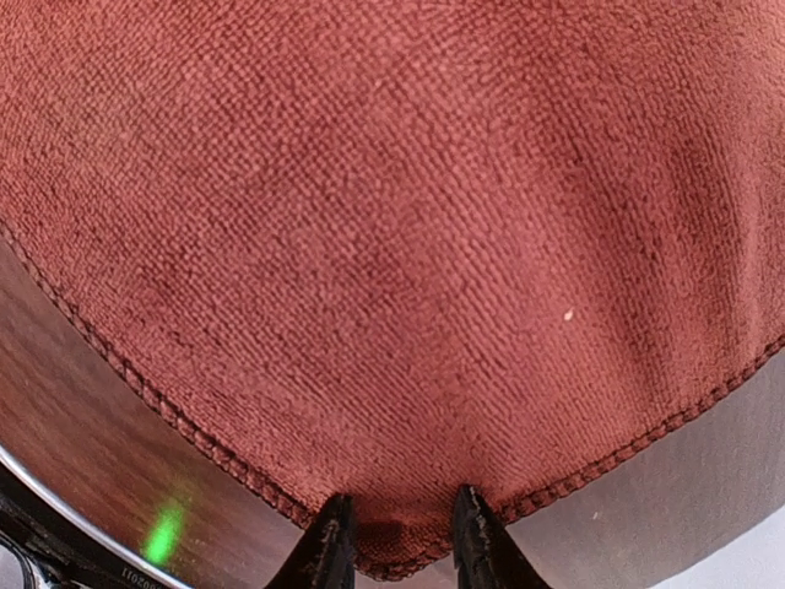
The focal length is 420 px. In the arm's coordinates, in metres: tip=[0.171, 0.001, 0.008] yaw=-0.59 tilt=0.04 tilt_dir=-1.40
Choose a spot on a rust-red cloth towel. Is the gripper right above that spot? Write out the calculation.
Rust-red cloth towel: pixel (405, 250)
Where the gripper would land: (405, 514)
Gap right in the image ≈ 0.002 m
Gap up in the image ≈ 0.066 m
Image right, in the arm's axes = (cos(yaw), sin(yaw)) = (cos(-0.59), sin(-0.59)) = (0.831, -0.556)
Image up, in the arm's axes = (-sin(yaw), cos(yaw)) = (0.556, 0.831)
Move = gap right × image right + gap up × image up = 0.002 × (0.831, -0.556) + 0.066 × (0.556, 0.831) = (0.038, 0.054) m
Target = tip + move = (0.171, 0.001) + (0.038, 0.054) = (0.209, 0.055) m
Distance to move = √(0.038² + 0.054²) = 0.066 m
Lined up (within 0.02 m)? 0.066 ≥ 0.02, so no
